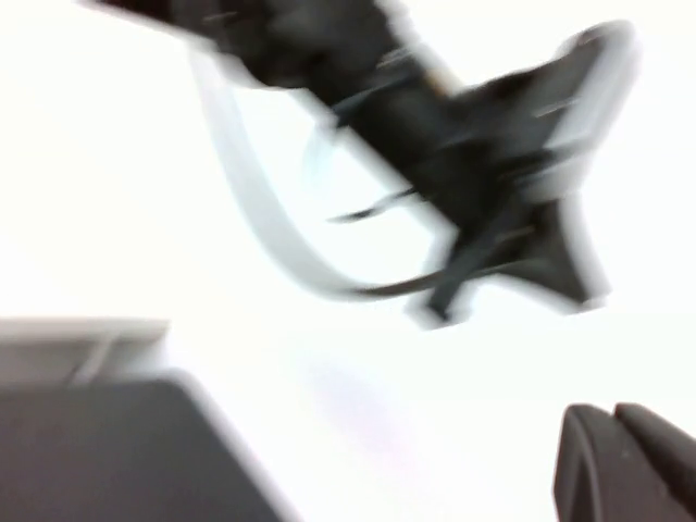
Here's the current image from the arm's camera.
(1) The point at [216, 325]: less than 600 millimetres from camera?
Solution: nope
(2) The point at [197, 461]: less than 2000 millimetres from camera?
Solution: yep
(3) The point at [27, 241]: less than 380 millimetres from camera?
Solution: nope
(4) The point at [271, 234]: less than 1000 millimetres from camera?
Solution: yep
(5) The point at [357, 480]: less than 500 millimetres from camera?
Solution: nope
